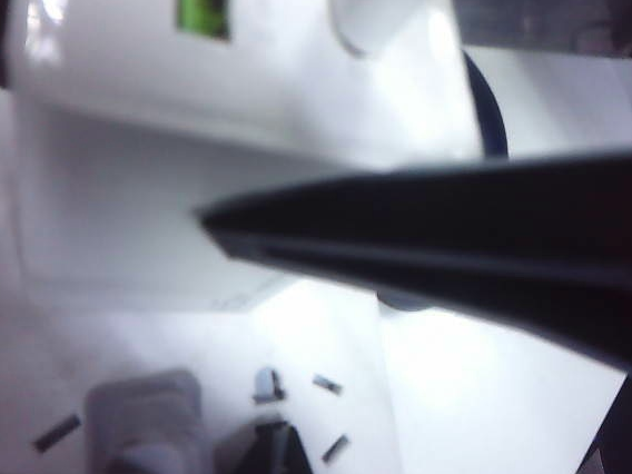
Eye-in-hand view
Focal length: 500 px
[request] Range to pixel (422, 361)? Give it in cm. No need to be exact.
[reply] 23 centimeters
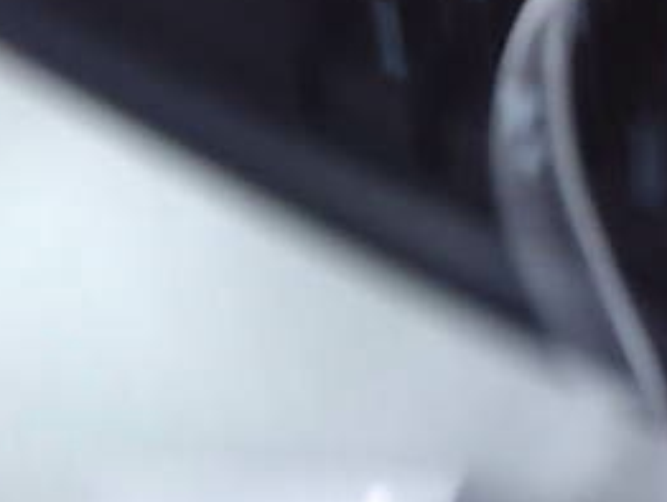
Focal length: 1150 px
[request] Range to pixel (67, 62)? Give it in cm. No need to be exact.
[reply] 22 centimeters
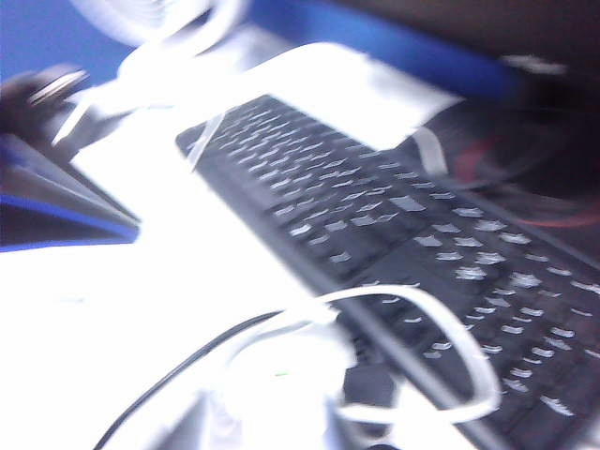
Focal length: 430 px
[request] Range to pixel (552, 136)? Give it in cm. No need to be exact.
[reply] 33 centimeters
